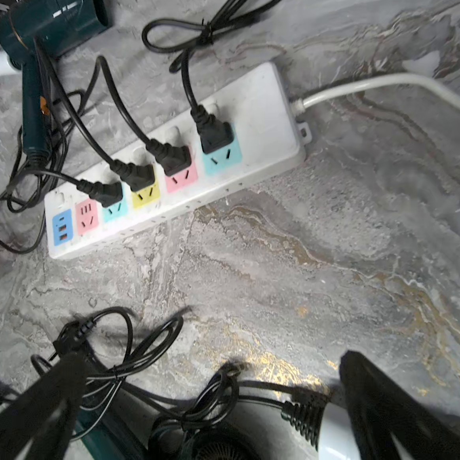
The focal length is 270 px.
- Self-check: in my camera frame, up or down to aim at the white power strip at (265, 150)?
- Up
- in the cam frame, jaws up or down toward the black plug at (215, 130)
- Up
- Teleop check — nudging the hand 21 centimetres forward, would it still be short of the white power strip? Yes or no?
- No
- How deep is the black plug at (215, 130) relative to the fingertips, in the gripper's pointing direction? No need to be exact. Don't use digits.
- Fifteen centimetres
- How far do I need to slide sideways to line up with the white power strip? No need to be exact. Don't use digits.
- Right by three centimetres
